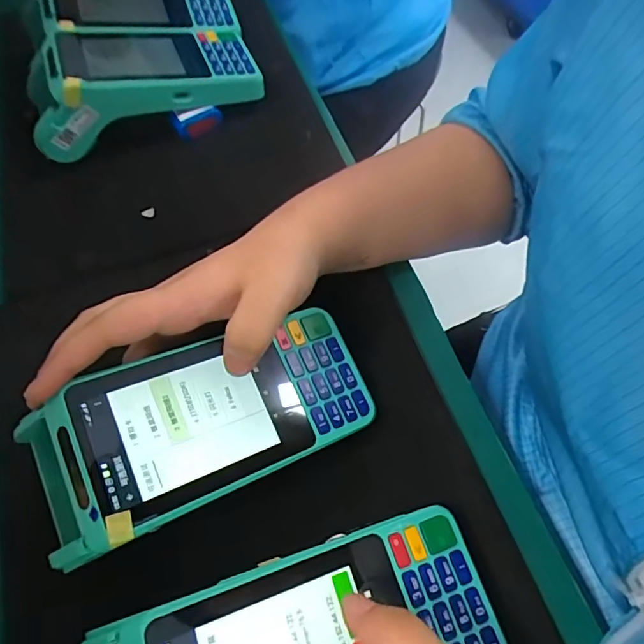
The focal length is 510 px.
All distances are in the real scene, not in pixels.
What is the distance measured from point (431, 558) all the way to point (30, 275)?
0.997 ft

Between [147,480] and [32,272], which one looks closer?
[147,480]

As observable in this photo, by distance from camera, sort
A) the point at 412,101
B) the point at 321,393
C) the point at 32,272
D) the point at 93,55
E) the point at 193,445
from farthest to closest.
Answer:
the point at 412,101 > the point at 93,55 > the point at 32,272 > the point at 321,393 > the point at 193,445

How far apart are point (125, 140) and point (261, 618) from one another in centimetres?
34.2

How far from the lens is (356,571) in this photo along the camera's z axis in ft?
0.706

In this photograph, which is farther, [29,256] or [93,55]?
[93,55]

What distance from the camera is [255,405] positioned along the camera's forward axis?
0.253 m

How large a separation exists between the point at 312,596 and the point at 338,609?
12 mm

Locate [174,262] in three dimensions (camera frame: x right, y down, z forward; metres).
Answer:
(-0.099, -0.040, 0.341)

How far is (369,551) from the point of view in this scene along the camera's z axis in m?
0.220

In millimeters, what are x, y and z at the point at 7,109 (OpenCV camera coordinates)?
(-274, -186, 445)

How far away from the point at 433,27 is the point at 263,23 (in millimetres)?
329

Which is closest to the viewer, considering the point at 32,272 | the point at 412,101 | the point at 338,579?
the point at 338,579

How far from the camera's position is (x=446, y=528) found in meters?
0.234

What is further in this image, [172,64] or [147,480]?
[172,64]

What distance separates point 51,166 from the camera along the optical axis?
39.2 centimetres

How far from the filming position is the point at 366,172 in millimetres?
315

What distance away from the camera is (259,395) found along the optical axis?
255 millimetres

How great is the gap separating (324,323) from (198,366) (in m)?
0.073

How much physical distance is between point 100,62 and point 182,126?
0.279 ft

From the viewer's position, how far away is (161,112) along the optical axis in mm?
382

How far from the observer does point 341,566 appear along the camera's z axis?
214 mm

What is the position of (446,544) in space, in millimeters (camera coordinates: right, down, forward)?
(56, 101, 230)
